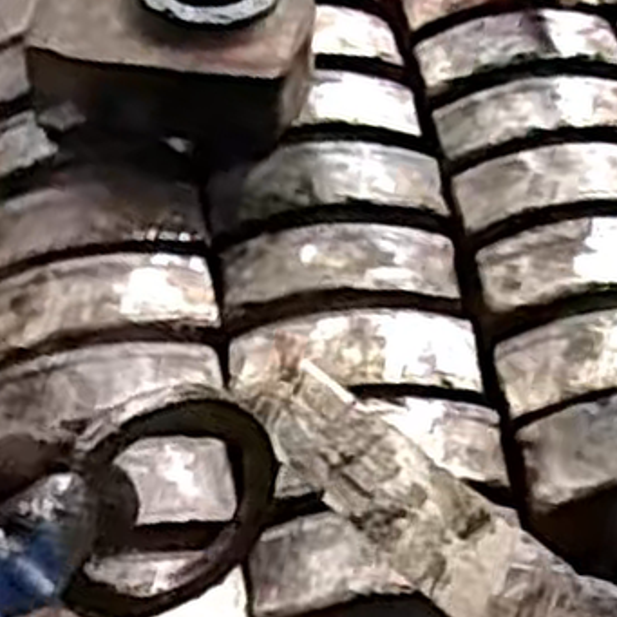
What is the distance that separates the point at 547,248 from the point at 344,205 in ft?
0.451

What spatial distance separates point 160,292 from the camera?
838 mm

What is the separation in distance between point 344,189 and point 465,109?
13.0cm

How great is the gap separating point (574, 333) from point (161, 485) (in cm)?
27.3

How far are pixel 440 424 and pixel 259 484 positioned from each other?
30.4 cm

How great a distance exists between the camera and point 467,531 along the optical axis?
418 mm

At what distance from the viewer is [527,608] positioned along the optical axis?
392 millimetres

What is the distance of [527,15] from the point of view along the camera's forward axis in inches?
38.70

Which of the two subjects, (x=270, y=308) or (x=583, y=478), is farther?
(x=270, y=308)

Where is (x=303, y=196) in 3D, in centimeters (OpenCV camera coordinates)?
(-0.3, -7.5, 87.9)

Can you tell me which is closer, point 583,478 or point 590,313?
point 583,478

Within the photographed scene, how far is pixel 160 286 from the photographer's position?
84.0cm

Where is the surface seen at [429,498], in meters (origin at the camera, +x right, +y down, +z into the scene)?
(0.040, 0.063, 0.432)

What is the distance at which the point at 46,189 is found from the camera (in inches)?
34.97

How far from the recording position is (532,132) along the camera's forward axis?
2.992ft

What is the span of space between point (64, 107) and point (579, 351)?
1.247ft

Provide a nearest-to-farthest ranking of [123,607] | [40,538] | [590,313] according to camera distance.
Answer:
[40,538] → [123,607] → [590,313]

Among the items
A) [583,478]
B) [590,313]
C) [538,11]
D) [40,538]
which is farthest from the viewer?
[538,11]

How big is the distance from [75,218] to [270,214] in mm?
127

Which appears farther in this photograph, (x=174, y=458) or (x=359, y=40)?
(x=359, y=40)

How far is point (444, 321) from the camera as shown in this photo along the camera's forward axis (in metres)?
0.835

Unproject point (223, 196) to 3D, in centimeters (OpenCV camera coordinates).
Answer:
(-5.7, -7.6, 90.3)

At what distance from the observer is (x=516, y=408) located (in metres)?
0.794
